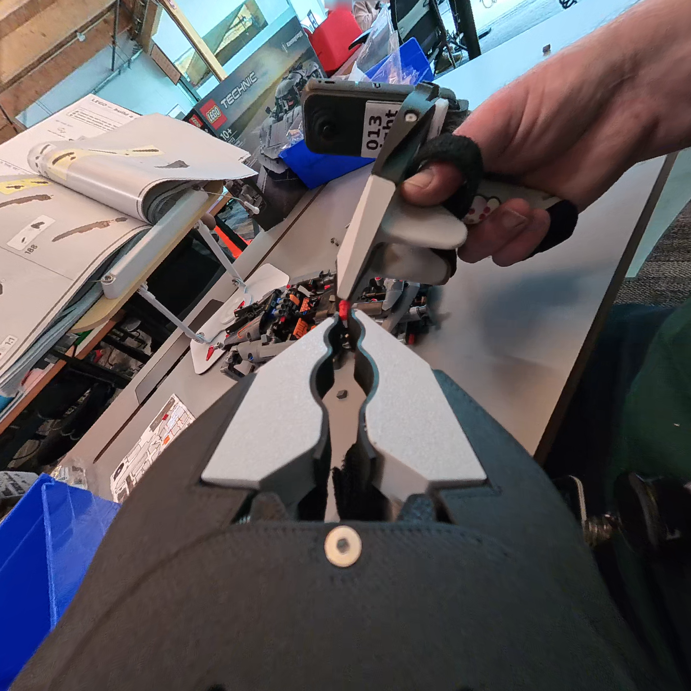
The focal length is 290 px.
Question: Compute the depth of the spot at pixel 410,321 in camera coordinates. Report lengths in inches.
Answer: Around 10.4 inches

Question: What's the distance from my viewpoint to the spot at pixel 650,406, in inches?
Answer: Around 5.1 inches

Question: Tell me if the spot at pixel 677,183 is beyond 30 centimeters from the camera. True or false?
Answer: True

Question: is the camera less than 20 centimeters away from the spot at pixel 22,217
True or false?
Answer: False

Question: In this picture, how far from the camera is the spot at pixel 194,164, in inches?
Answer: Around 18.2 inches

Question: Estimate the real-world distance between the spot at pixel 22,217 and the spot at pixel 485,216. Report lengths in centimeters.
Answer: Around 51.3 centimeters

